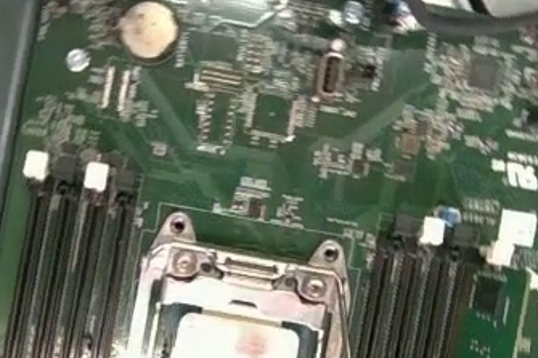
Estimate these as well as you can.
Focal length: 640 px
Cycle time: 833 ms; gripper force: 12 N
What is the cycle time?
833 ms

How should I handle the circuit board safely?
Turn off the power, ground yourself, and hold the board by its edges without touching the components.

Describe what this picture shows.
A close view of a green computer motherboard with a processor in a metal socket frame, long dark memory slots on both sides, and a round battery near the top.

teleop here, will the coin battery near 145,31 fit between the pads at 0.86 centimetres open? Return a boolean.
False

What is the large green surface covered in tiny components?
A computer motherboard.

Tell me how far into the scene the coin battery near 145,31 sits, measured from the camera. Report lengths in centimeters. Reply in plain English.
Around 22.3 centimetres.

